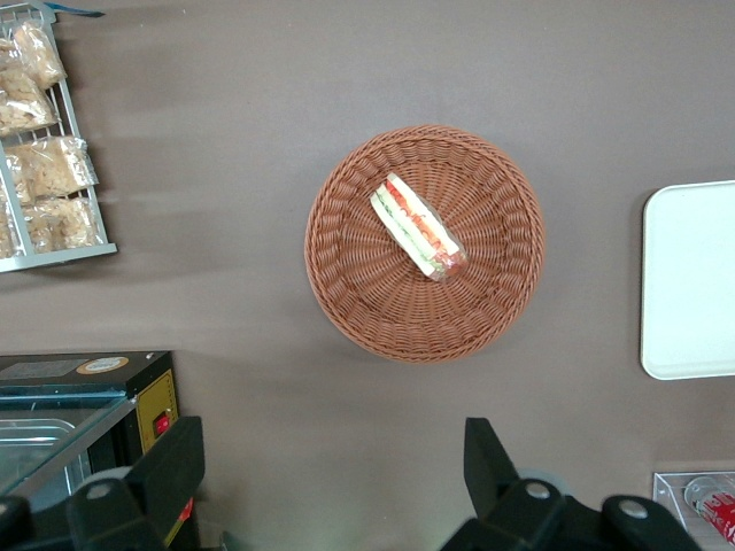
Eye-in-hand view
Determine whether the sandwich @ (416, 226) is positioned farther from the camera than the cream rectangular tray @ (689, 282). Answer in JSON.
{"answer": false}
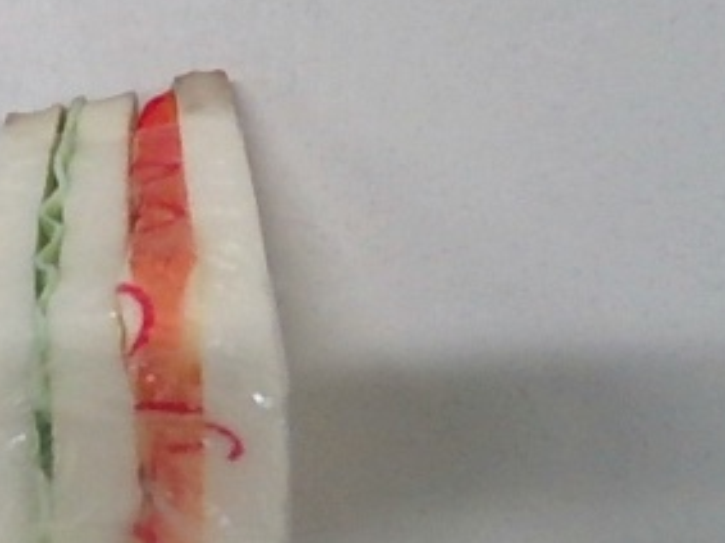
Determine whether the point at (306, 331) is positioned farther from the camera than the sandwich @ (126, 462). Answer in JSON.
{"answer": true}
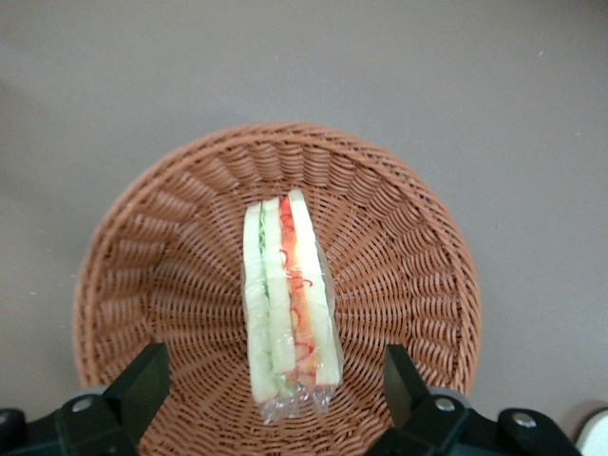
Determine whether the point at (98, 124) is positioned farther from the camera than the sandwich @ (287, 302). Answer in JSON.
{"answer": true}
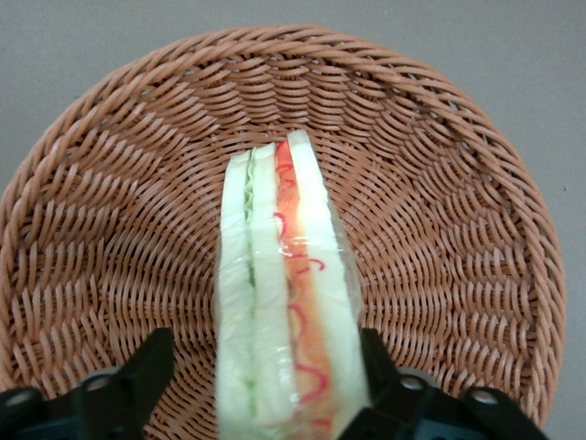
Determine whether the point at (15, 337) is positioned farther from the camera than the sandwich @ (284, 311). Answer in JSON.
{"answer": true}
